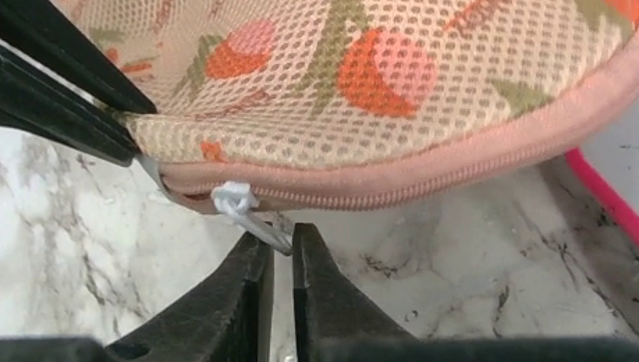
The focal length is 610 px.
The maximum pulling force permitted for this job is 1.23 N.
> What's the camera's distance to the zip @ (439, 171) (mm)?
approximately 122 mm
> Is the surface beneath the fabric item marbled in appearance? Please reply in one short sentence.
Yes, the surface beneath it has a marbled appearance.
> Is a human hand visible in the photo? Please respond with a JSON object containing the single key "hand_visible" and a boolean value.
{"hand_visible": false}
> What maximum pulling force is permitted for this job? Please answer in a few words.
1.23 N
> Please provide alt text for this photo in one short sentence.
Black gripper fingers hold a white cord beside a patterned mesh fabric item with pink trim, above a marbled surface.
